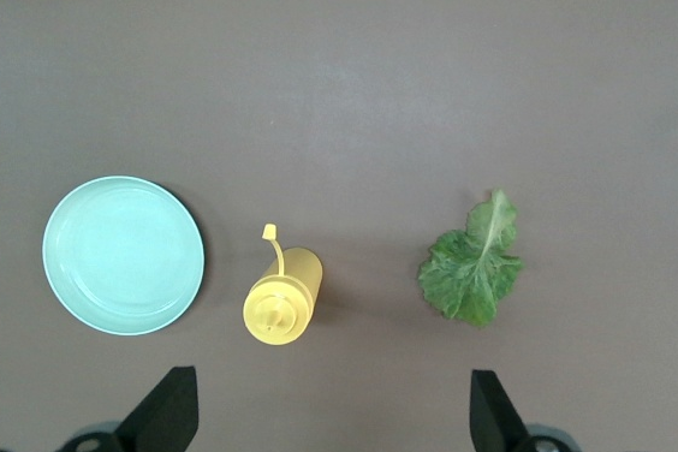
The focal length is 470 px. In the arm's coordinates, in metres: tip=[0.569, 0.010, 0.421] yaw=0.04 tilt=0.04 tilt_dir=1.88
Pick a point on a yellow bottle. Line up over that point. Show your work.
Yellow bottle: at (279, 303)
Going straight down, the gripper lands at: (361, 233)
Error right in the image ≈ -0.071 m
Error up in the image ≈ -0.041 m
Image right, in the arm's axes = (cos(yaw), sin(yaw)) = (cos(0.04), sin(0.04)) = (0.999, 0.040)
Image up, in the arm's axes = (-sin(yaw), cos(yaw)) = (-0.040, 0.999)
Move = error right · image right + error up · image up = -0.071 · (0.999, 0.040) + (-0.041) · (-0.040, 0.999) = (-0.069, -0.044) m
Goal = tip + move = (0.569, 0.010) + (-0.069, -0.044) = (0.500, -0.034) m
Length of the move = √((-0.069)² + (-0.044)²) = 0.082 m
Lined up to begin with (within 0.02 m)? 0.082 ≥ 0.02, so no
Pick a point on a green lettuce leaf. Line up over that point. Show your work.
Green lettuce leaf: at (467, 275)
Going straight down, the gripper lands at: (361, 233)
Error right in the image ≈ 0.130 m
Error up in the image ≈ -0.053 m
Image right, in the arm's axes = (cos(yaw), sin(yaw)) = (cos(0.04), sin(0.04)) = (0.999, 0.040)
Image up, in the arm's axes = (-sin(yaw), cos(yaw)) = (-0.040, 0.999)
Move = error right · image right + error up · image up = 0.130 · (0.999, 0.040) + (-0.053) · (-0.040, 0.999) = (0.132, -0.048) m
Goal = tip + move = (0.569, 0.010) + (0.132, -0.048) = (0.701, -0.038) m
Length of the move = √(0.132² + (-0.048)²) = 0.140 m
Lined up to begin with (within 0.02 m)? 0.140 ≥ 0.02, so no
